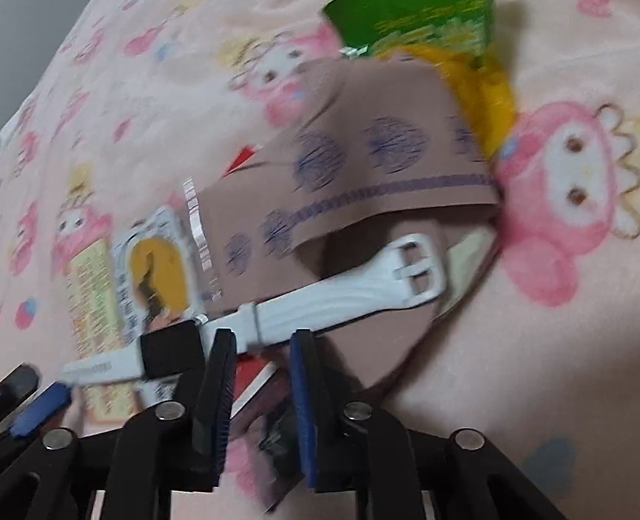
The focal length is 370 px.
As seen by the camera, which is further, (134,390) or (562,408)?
(134,390)

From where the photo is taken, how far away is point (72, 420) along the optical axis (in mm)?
178

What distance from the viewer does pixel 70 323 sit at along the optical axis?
206 millimetres

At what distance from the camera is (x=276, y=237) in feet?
0.422

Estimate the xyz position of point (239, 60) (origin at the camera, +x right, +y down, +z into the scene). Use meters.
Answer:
(-0.047, -0.124, 0.205)

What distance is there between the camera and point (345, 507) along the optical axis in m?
0.102

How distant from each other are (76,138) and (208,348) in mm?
282

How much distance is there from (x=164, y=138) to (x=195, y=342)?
0.454ft

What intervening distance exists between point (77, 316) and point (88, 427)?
72 millimetres

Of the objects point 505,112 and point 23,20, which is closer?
point 505,112

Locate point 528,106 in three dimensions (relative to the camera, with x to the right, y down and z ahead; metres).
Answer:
(0.083, -0.057, 0.120)

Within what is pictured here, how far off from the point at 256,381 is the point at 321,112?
0.093 m

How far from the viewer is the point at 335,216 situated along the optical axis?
0.104 m

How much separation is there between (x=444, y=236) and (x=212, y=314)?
3.54 inches

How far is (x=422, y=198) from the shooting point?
0.339 feet

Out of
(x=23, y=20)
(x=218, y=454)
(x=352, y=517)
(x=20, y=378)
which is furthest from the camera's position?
(x=23, y=20)

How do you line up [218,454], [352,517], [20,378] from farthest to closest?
[20,378]
[352,517]
[218,454]

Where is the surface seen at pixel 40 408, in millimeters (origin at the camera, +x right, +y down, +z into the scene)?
(-165, 95, 167)

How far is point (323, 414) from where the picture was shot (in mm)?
81

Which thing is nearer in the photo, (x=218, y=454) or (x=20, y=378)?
(x=218, y=454)

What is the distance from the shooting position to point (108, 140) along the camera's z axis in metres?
0.240

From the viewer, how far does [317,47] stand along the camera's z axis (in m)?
0.182

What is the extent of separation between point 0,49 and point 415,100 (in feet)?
6.741
